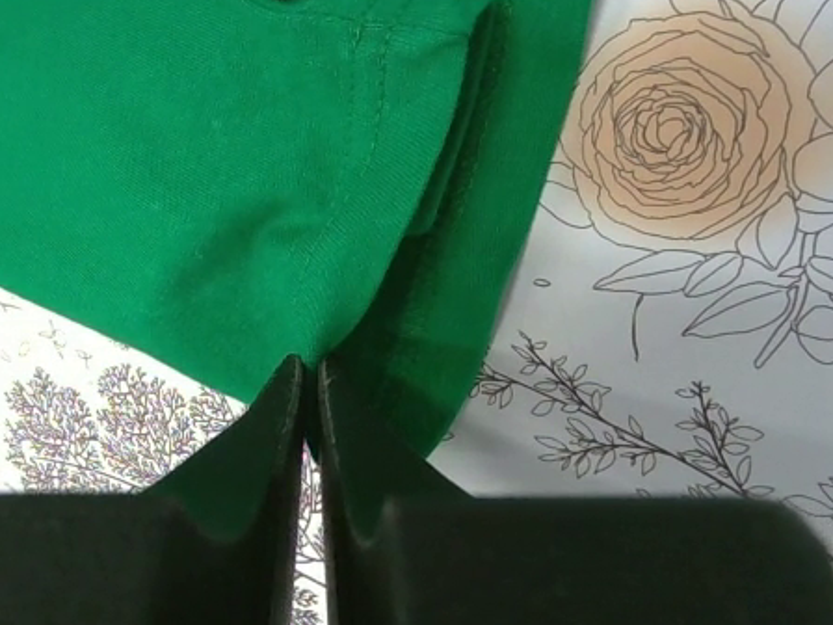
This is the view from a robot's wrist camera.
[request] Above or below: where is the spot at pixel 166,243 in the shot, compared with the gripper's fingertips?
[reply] Above
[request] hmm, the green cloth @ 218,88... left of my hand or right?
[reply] Left!
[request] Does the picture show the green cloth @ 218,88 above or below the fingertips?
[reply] Above
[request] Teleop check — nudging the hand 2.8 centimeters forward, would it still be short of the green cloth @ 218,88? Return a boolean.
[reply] true
